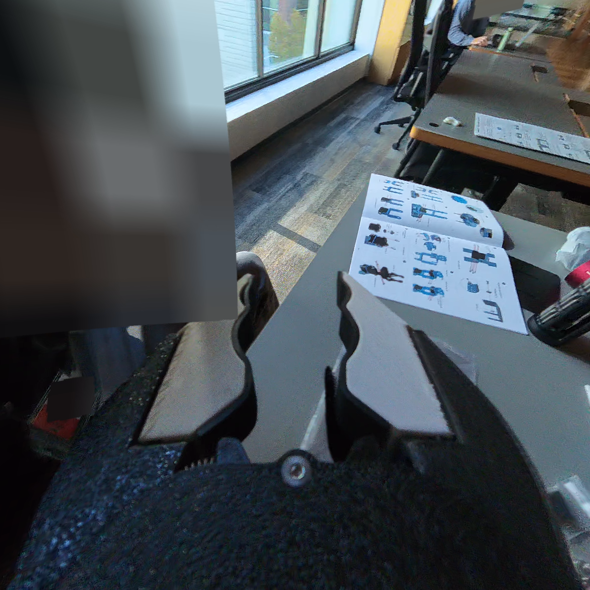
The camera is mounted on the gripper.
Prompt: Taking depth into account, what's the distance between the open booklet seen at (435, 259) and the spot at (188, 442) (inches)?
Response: About 20.9 in.

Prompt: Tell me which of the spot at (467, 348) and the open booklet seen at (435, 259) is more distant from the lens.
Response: The open booklet seen at (435, 259).

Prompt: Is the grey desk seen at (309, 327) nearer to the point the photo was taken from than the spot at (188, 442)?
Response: Nope.

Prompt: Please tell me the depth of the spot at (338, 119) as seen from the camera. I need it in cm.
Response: About 308.0 cm.

